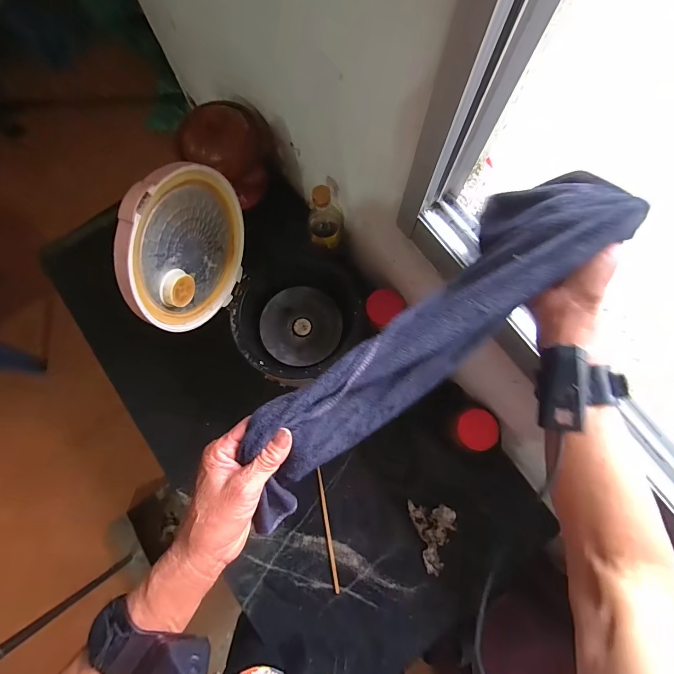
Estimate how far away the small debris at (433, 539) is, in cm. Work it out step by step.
Edge pixels: (411, 501), (434, 576)
Physical span ~ 15.5 cm
Apparent span = sqrt((434 - 411)**2 + (576 - 501)**2) = 78 px
Focal length ~ 360 px
Depth = focal length * physical span / apparent span = 360 * 15.5 / 78 = 71.5 cm
